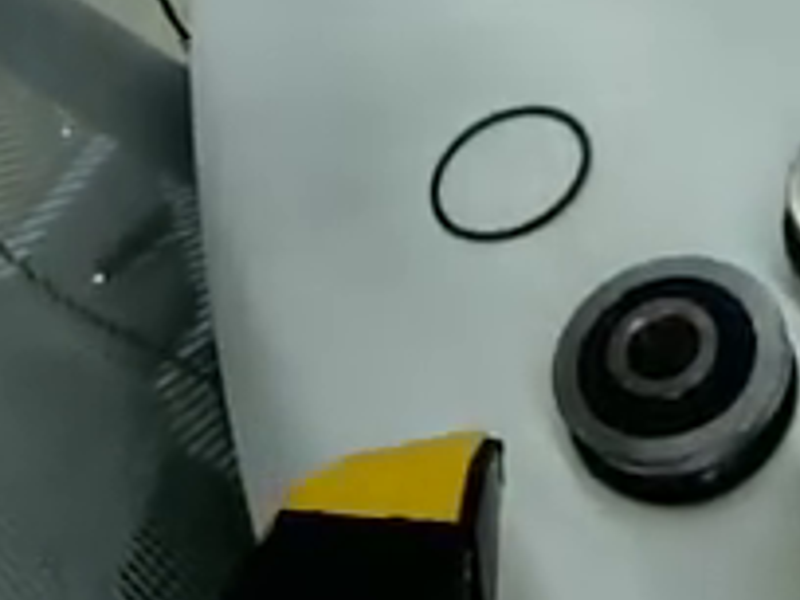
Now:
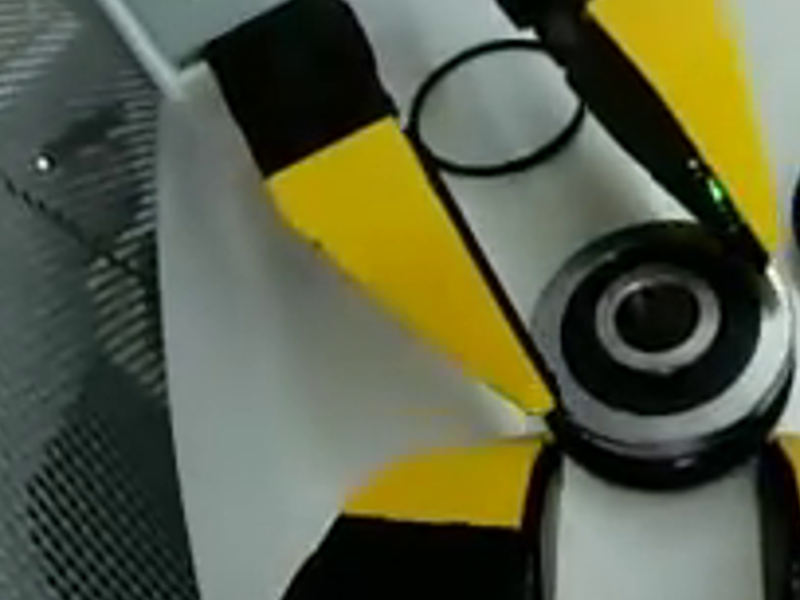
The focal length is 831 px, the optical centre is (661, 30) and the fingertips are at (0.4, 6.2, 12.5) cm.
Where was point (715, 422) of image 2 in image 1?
[725, 436]
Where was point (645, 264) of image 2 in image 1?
[647, 300]
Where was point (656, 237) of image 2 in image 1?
[656, 273]
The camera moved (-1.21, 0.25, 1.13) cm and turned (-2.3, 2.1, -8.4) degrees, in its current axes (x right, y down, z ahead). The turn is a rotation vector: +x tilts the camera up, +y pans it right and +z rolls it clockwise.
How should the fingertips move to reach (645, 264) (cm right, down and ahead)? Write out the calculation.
In image 1: (647, 300)
Lens distortion: small
Without the rotation = (647, 300) rotated by (2.3, -2.1, 8.4) degrees = (580, 257)
Shift in x = 580 - 645 = -65 px
Pixels from centre = 580 - 661 = -81 px
Depth = (focal length * move right - pixels from centre * move ahead) / shift = (831 * (-1.21) - (-81) * 1.13) / (-65) = (-1005.51 - (-91.53)) / (-65) = -913.98 / (-65) = 14.1 cm
Right of the camera = (x - centre x) * depth / focal length = (645 - 661) * 14.1 / 831 = -0.3 cm
Down from the camera = (y - centre y) * depth / focal length = (264 - 30) * 14.1 / 831 = 4.0 cm
Offset = (right, down, depth) - fingertips = (-0.3, 4.0, 14.1) - (0.4, 6.2, 12.5) = (-0.7, -2.2, 1.6) cm
Between the fingers? no
